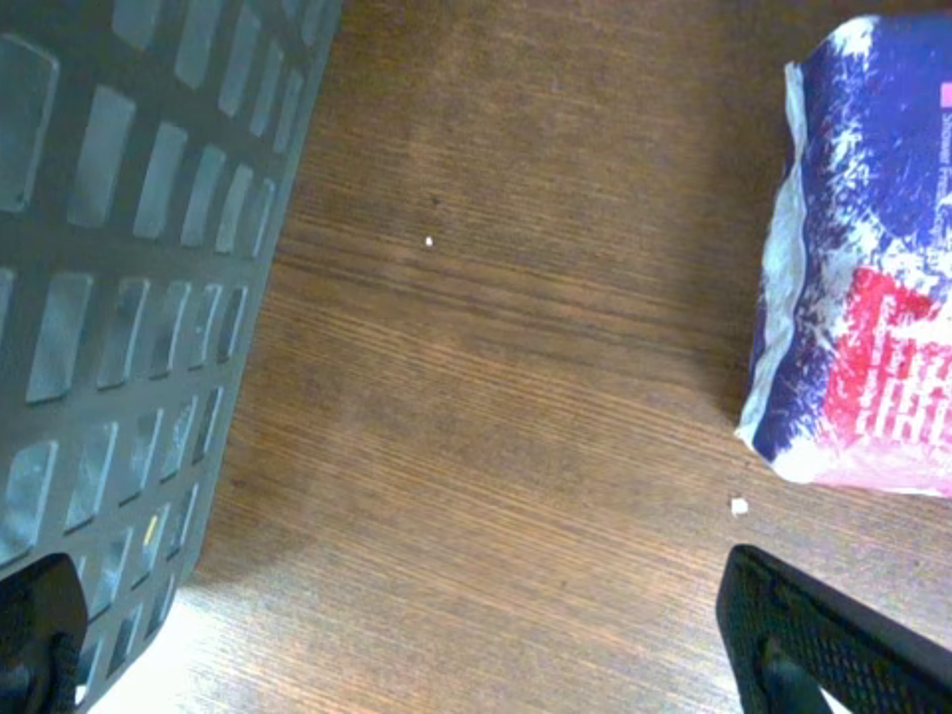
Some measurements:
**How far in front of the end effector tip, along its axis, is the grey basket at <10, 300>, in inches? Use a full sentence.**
For the fingertips to be even with the grey basket at <10, 300>, the arm must advance 1.5 inches.

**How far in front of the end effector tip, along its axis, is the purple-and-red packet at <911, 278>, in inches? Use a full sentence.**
For the fingertips to be even with the purple-and-red packet at <911, 278>, the arm must advance 3.6 inches.

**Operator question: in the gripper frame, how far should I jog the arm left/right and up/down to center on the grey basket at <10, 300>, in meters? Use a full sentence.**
It's 0.071 meters to the left and 0.031 meters up in the gripper's frame.

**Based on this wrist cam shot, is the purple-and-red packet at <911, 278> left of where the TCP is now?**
no

